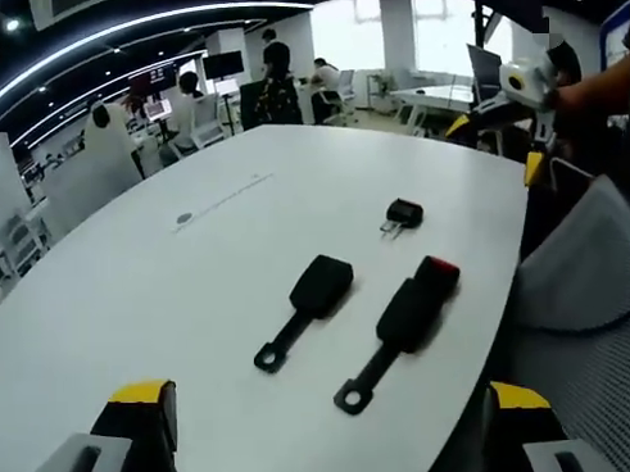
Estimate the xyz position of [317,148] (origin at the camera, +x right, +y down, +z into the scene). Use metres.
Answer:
(0.006, -0.252, 0.752)

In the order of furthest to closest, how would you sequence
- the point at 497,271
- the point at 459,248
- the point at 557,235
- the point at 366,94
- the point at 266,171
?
the point at 366,94 > the point at 266,171 > the point at 459,248 > the point at 497,271 > the point at 557,235

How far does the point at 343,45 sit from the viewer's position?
383.3 centimetres

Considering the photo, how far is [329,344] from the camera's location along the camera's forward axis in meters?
0.26

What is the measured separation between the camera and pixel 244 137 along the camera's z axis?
0.97 meters

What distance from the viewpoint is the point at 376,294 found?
30.8 centimetres

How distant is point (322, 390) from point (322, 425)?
35 millimetres

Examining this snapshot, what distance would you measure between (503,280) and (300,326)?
267 millimetres

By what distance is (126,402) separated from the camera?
0.217ft

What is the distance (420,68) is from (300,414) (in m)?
4.49

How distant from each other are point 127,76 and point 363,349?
628.4 centimetres

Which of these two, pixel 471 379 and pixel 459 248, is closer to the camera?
pixel 471 379

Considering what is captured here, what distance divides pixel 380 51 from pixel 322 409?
4715mm

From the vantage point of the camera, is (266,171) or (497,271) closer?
(497,271)

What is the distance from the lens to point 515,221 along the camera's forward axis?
39.1 cm

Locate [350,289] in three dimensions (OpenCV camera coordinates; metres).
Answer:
(0.043, 0.064, 0.320)

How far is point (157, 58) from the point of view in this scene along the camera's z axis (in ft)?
13.71

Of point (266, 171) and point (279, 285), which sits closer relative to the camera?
point (279, 285)

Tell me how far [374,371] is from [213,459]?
6.87 inches

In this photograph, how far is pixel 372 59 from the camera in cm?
370.7

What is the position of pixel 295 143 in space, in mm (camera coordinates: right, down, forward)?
(-62, -293, 822)

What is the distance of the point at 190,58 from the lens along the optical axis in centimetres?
441.9

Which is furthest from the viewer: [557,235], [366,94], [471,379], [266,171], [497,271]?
[366,94]
